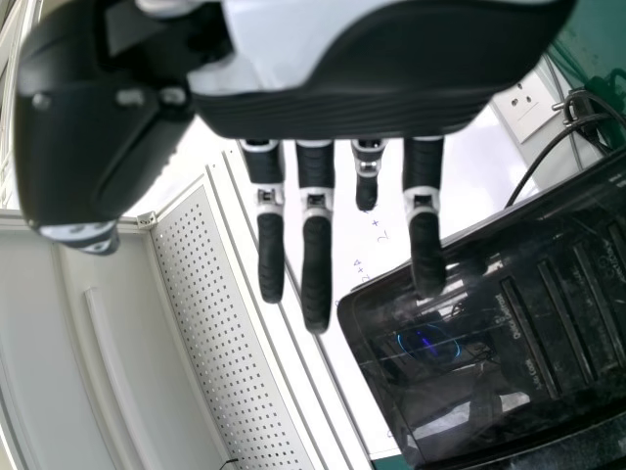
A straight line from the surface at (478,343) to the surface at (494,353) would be 1 centimeter long.
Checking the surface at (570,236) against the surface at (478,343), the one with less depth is the surface at (570,236).
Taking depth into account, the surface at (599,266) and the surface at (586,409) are 7 centimeters apart.
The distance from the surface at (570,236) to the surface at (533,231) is 2 centimeters.
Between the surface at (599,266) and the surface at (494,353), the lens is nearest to the surface at (599,266).
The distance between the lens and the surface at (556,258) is 15 centimeters.
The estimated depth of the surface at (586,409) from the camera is 15 centimeters.
